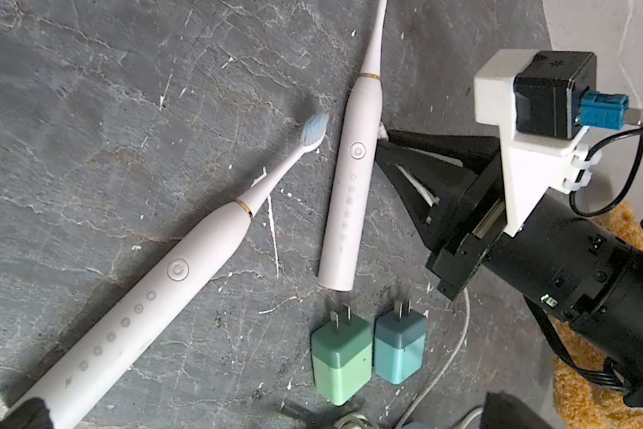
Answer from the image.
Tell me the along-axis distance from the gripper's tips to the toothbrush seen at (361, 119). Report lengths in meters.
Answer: Approximately 0.215 m
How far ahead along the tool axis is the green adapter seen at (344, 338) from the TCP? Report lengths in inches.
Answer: Approximately 6.4 in
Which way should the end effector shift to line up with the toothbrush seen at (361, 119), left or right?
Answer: Right
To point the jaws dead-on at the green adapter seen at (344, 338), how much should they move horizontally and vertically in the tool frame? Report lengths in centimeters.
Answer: 5.1 cm right; 14.3 cm down
